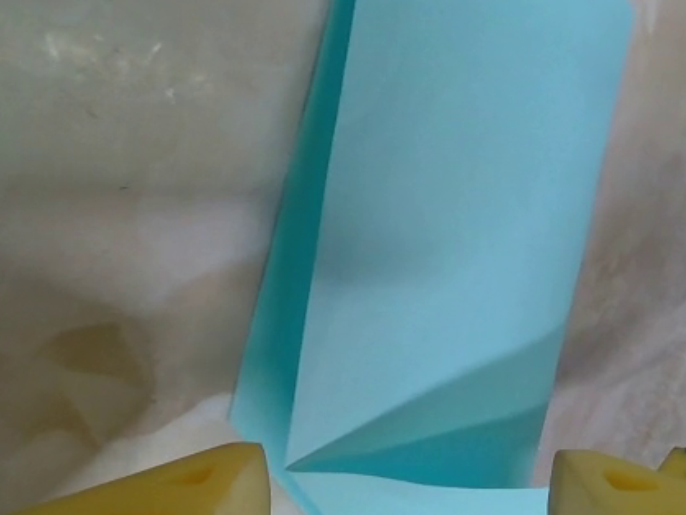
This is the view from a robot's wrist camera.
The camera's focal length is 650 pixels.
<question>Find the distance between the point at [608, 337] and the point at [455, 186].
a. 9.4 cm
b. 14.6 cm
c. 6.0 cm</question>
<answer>b. 14.6 cm</answer>
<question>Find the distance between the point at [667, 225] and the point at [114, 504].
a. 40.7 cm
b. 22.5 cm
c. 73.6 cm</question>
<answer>b. 22.5 cm</answer>
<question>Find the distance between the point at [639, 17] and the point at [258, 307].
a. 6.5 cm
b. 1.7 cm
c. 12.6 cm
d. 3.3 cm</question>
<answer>c. 12.6 cm</answer>
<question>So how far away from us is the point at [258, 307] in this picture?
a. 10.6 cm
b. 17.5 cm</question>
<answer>a. 10.6 cm</answer>
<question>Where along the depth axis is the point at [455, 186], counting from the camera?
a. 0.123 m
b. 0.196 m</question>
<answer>a. 0.123 m</answer>
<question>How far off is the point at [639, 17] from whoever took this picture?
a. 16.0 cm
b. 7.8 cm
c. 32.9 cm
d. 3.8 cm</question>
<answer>a. 16.0 cm</answer>
